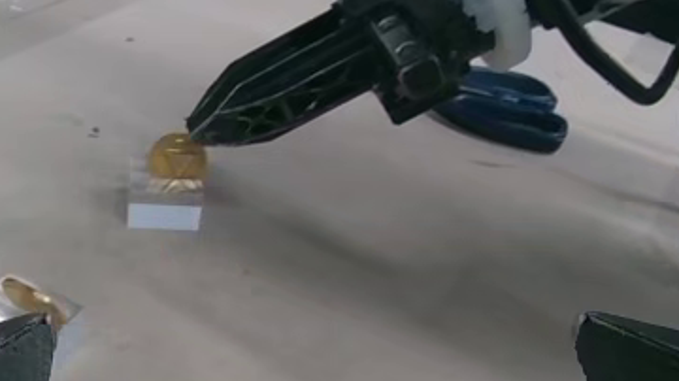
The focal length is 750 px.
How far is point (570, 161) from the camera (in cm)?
38.8
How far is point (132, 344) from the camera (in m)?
0.240
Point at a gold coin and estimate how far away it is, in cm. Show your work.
Location: (178, 161)
Endpoints: (150, 156), (206, 159)
Apparent span = √((206 - 150)² + (159 - 156)²) = 56 px
True span ≈ 2.2 cm
Depth = focal length × true span / apparent span = 750 × 2.2 / 56 = 29.5 cm
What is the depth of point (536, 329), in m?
0.279
